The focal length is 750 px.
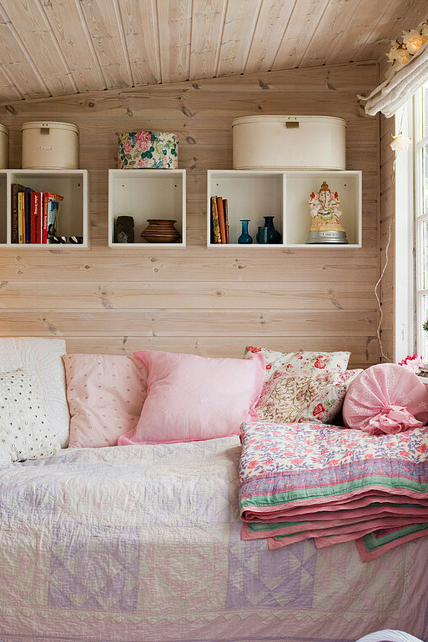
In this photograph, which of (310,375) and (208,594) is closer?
(208,594)

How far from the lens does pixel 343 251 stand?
354cm

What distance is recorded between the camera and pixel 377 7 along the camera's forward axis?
2.86 m

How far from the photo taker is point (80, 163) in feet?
11.7

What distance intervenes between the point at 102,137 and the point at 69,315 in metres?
0.85

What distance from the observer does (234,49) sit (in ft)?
10.5

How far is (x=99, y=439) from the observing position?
3033 mm

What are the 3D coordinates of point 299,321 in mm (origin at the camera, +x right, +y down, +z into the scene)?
(401, 3, 3540)

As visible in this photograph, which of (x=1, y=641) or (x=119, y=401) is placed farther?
(x=119, y=401)

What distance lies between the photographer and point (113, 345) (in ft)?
11.6

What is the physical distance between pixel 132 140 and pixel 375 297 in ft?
4.35

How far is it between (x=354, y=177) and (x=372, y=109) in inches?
18.0

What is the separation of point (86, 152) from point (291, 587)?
2268 mm

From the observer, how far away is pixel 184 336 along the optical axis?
354 centimetres

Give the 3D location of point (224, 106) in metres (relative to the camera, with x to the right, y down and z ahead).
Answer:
(0.05, -1.00, 3.55)

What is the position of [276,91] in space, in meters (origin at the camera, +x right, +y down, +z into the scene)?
(0.29, -1.07, 3.54)

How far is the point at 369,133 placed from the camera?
3547 mm

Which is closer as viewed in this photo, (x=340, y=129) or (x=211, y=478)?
(x=211, y=478)

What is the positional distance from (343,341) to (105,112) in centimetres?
155

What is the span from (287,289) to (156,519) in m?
1.63

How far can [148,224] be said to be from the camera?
3.47m
